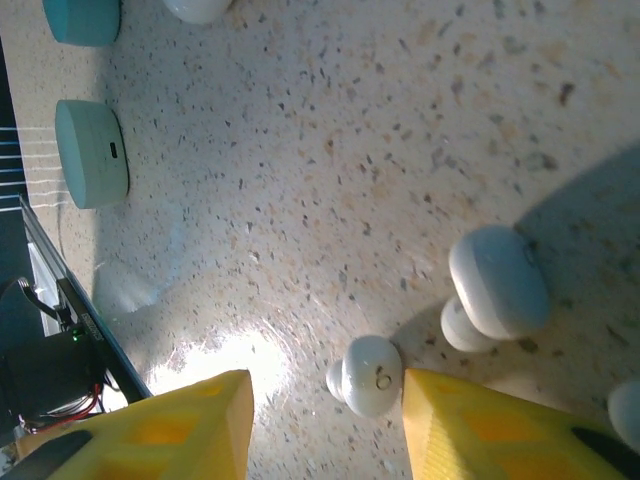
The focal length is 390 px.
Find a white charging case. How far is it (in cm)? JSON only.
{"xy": [87, 129], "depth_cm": 20.2}
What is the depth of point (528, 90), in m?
0.07
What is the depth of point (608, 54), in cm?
6.1
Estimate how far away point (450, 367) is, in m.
0.09
